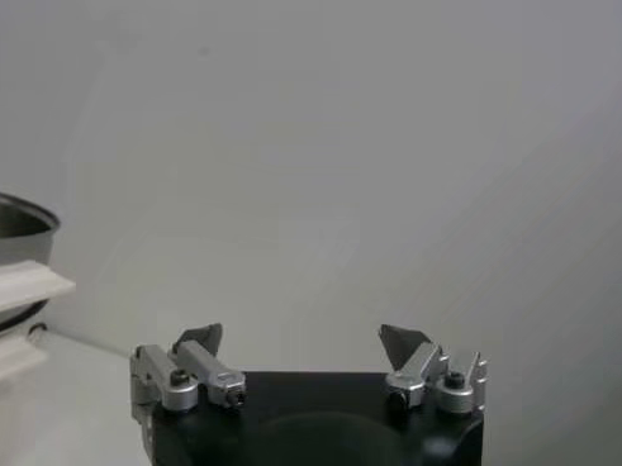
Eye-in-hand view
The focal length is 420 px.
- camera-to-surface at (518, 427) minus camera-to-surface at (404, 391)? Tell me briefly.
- 0.416 m.
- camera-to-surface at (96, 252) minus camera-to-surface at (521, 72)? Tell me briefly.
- 0.080 m.
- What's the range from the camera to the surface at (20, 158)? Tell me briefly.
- Roughly 0.611 m from the viewpoint.
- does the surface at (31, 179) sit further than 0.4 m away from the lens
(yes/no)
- yes
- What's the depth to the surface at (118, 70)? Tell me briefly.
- 0.585 m, roughly.
